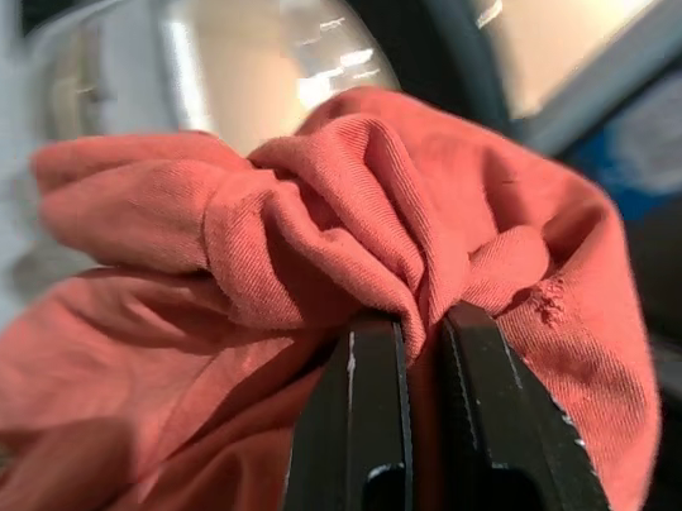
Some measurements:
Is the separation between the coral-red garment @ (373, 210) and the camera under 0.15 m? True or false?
True
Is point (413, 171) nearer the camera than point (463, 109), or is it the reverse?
Point (413, 171)
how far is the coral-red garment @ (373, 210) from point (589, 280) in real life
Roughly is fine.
0.05 m
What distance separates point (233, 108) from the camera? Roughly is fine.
0.31 m
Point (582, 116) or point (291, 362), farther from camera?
Point (582, 116)
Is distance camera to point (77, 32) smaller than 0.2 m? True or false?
False
